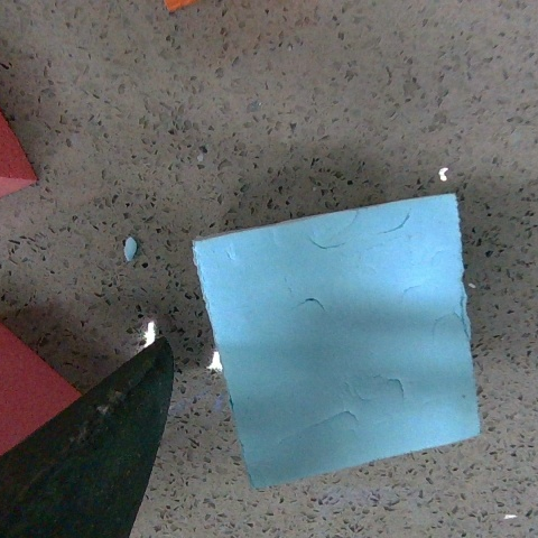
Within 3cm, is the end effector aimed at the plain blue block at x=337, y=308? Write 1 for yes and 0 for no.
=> 1
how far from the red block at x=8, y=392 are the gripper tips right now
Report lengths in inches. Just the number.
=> 3.7
